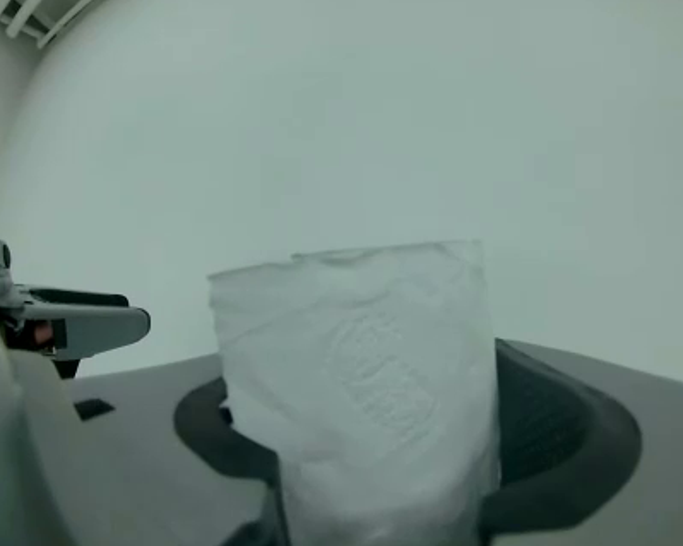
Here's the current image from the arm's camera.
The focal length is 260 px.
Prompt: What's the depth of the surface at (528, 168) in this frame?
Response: 26.4 cm.

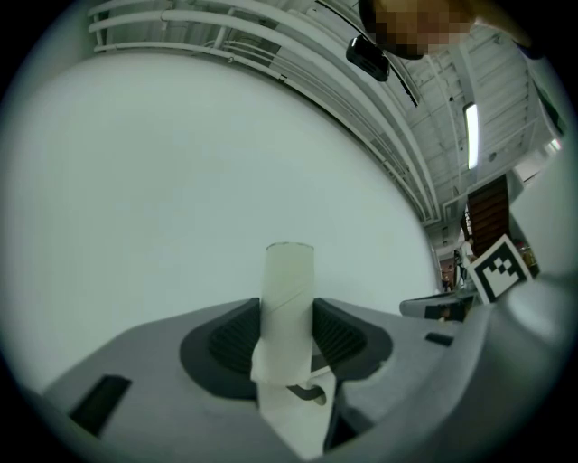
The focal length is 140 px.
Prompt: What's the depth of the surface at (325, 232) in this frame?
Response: 38.9 cm.

